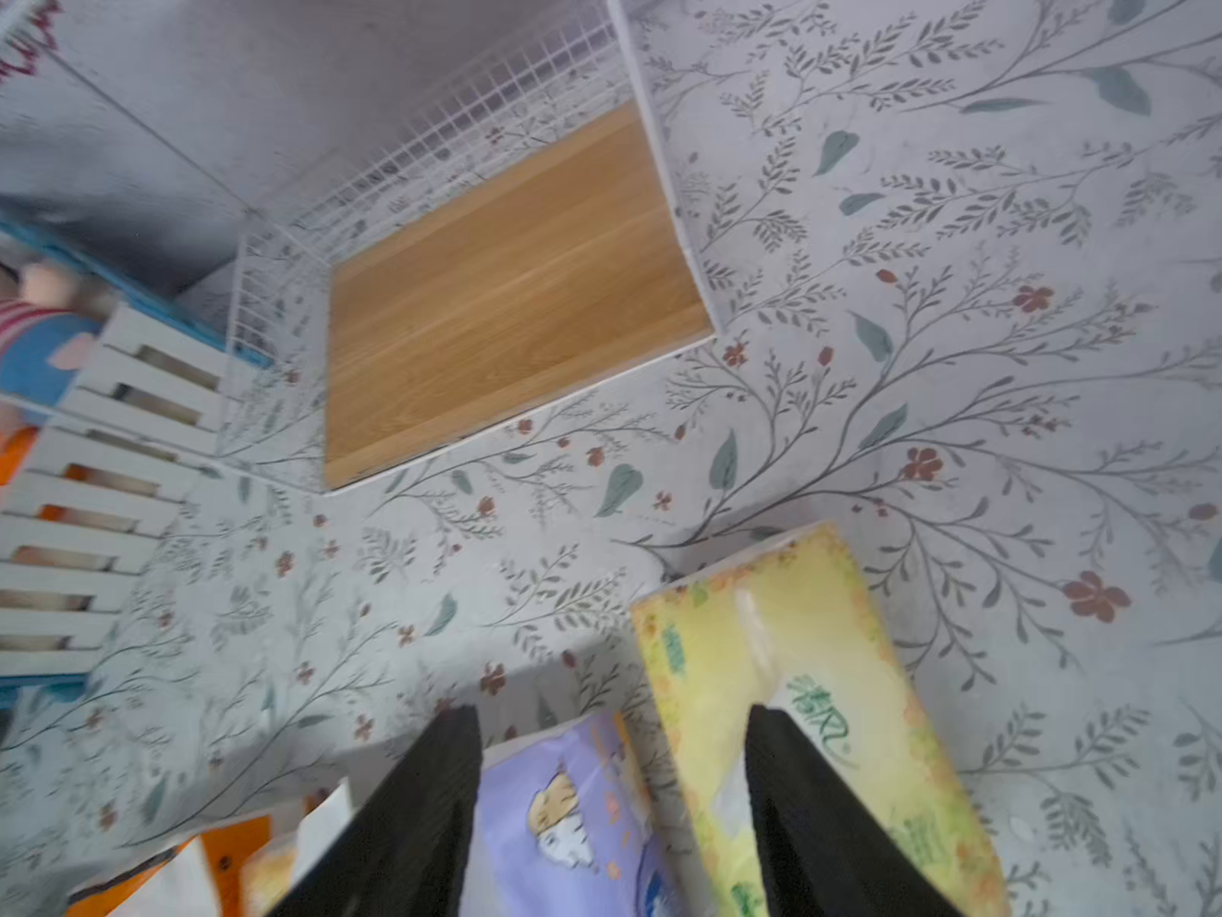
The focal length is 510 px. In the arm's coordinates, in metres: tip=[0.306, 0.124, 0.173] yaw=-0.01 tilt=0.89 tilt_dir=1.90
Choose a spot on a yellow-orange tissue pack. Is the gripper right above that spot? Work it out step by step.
Yellow-orange tissue pack: at (766, 632)
Going straight down, the gripper lands at: (725, 700)
Gap right in the picture ≈ 0.017 m
Gap up in the picture ≈ 0.022 m
Picture right, in the arm's axes = (cos(yaw), sin(yaw)) = (cos(-0.01), sin(-0.01)) = (1.000, -0.010)
Picture up, in the arm's axes = (-sin(yaw), cos(yaw)) = (0.010, 1.000)
Move = gap right × picture right + gap up × picture up = 0.017 × (1.000, -0.010) + 0.022 × (0.010, 1.000) = (0.017, 0.022) m
New position = tip + move = (0.306, 0.124) + (0.017, 0.022) = (0.323, 0.146) m
Distance to move = √(0.017² + 0.022²) = 0.028 m
Lined up (within 0.02 m)? 0.028 ≥ 0.02, so no
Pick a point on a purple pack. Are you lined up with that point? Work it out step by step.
Purple pack: at (567, 835)
Going straight down, the gripper lands at: (725, 700)
Gap right in the picture ≈ -0.066 m
Gap up in the picture ≈ -0.048 m
Picture right, in the arm's axes = (cos(yaw), sin(yaw)) = (cos(-0.01), sin(-0.01)) = (1.000, -0.010)
Picture up, in the arm's axes = (-sin(yaw), cos(yaw)) = (0.010, 1.000)
Move = gap right × picture right + gap up × picture up = -0.066 × (1.000, -0.010) + (-0.048) × (0.010, 1.000) = (-0.066, -0.047) m
New position = tip + move = (0.306, 0.124) + (-0.066, -0.047) = (0.240, 0.077) m
Distance to move = √((-0.066)² + (-0.047)²) = 0.081 m
Lined up (within 0.02 m)? 0.081 ≥ 0.02, so no
